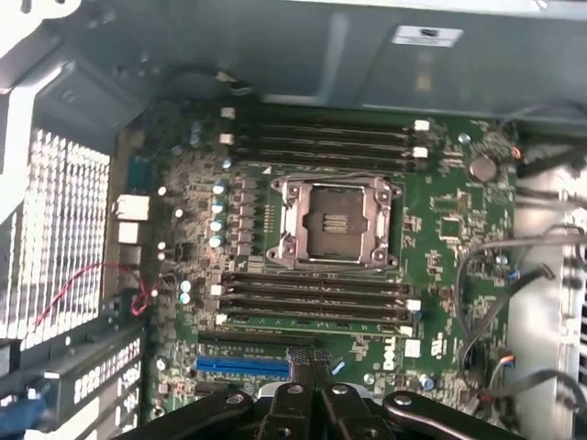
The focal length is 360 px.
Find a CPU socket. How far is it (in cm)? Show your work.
Position in the image: (335, 217)
Endpoints: (281, 222), (389, 224)
Span in pixels = √((389 − 281)² + (224 − 222)²) = 108 px
True span ≈ 8.4 cm
Distance from the camera = focal length × true span / span in pixels = 360 × 8.4 / 108 = 28.0 cm
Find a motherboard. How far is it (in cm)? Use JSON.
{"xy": [316, 228], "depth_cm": 28.4}
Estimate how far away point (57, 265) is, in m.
0.20
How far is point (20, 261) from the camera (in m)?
0.17
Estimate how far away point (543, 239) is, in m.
0.24
